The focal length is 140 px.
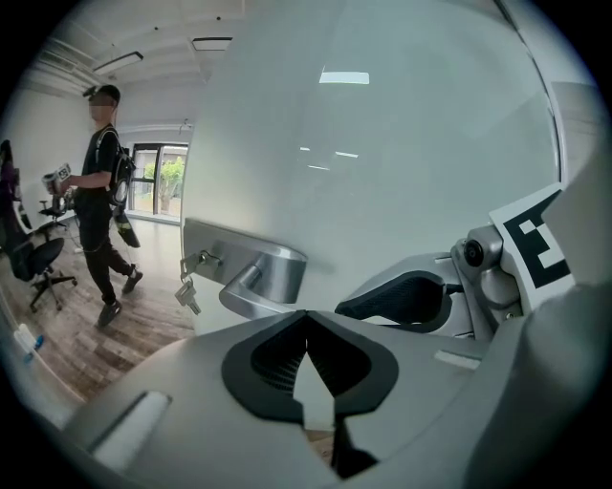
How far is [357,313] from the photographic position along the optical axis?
0.114 meters

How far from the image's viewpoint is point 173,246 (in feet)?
6.132

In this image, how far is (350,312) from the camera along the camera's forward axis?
0.116m

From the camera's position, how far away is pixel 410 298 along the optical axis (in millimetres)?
101

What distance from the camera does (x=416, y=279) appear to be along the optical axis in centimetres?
9.7

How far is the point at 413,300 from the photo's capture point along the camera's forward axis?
100 millimetres

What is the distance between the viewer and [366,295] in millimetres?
112

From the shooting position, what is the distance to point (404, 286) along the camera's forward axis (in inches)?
3.99
